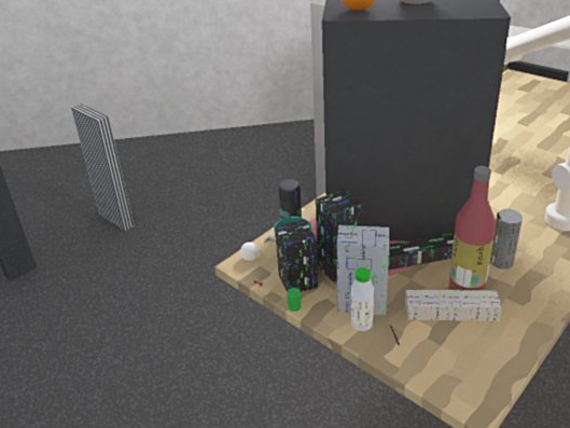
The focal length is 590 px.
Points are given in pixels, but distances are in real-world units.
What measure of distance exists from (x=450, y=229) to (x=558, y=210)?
27.7cm

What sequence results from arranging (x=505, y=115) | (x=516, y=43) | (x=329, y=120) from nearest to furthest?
(x=329, y=120)
(x=516, y=43)
(x=505, y=115)

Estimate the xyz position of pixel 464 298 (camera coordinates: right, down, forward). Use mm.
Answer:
(366, 170, 1196)

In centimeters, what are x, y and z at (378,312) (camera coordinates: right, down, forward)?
(19.5, 20.1, 122.3)

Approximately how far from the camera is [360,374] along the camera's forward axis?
227.1cm

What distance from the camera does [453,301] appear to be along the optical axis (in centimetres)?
119.1

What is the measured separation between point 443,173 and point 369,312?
364 millimetres

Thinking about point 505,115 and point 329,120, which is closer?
point 329,120

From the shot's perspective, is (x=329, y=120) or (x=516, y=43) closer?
(x=329, y=120)

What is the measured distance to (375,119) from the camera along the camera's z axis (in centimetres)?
124.0

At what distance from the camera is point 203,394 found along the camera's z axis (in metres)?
2.243

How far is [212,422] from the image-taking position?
214.2 cm

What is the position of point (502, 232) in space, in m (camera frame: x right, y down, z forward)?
(0.471, 0.039, 1.263)

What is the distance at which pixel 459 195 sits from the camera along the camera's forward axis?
1.327m

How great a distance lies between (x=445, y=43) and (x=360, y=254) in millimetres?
447

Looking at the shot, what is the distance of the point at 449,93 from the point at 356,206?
0.993ft

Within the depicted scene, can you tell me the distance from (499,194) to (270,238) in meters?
0.629

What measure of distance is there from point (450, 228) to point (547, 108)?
2.842 feet

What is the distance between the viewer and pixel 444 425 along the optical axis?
6.805 ft

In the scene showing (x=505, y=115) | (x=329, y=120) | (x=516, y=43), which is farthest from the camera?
(x=505, y=115)

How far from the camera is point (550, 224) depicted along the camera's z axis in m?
1.430

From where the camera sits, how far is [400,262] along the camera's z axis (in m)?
1.329
